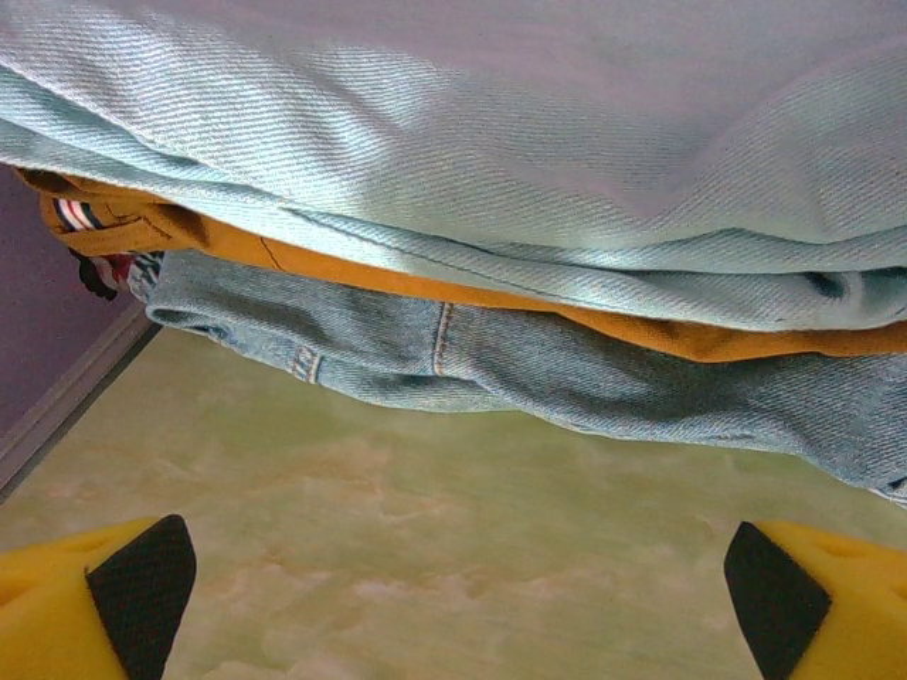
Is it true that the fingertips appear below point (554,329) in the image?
yes
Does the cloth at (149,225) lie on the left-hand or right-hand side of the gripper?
left
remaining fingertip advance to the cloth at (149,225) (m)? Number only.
0.125
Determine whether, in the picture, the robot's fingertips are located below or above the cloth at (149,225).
below
